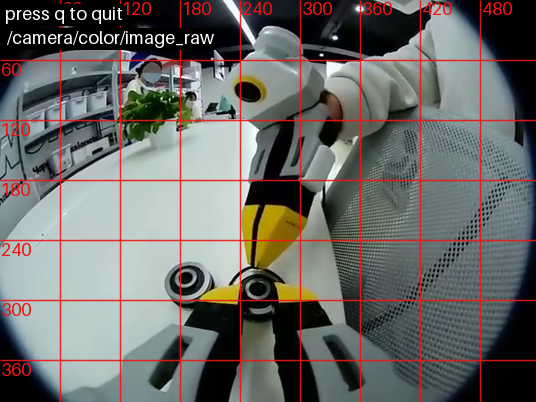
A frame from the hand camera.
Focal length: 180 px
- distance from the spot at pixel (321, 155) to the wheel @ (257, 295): 11.0 centimeters
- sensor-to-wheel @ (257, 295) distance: 12.2 centimeters
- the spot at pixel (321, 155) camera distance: 11.1 centimeters
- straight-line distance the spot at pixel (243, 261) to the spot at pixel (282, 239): 7.0 centimeters
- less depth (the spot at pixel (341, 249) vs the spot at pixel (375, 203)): the spot at pixel (375, 203)
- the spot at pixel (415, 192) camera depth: 13.5 centimeters
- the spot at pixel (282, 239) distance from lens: 12.1 centimeters
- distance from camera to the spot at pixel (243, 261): 17.2 centimeters
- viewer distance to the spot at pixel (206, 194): 29.6 centimeters
